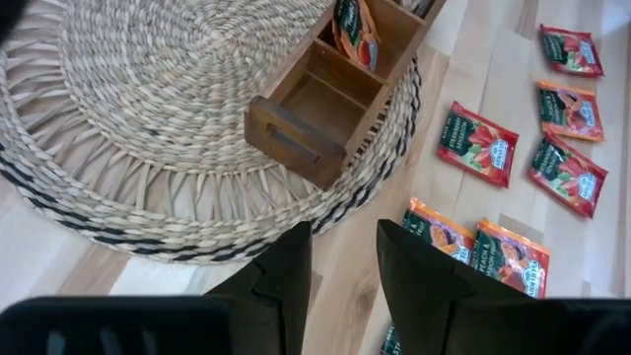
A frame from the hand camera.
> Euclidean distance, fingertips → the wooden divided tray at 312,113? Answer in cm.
17.6 centimeters
